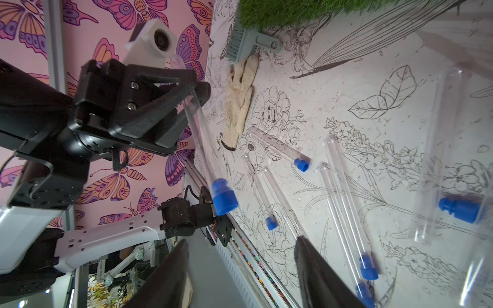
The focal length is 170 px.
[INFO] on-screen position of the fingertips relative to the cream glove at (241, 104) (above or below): below
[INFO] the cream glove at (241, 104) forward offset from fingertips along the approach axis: 33.8cm
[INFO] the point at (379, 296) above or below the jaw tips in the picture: below
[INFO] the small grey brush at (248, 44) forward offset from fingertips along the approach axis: 38.4cm
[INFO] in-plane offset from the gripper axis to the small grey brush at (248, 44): right: 0.9cm / up: 11.4cm
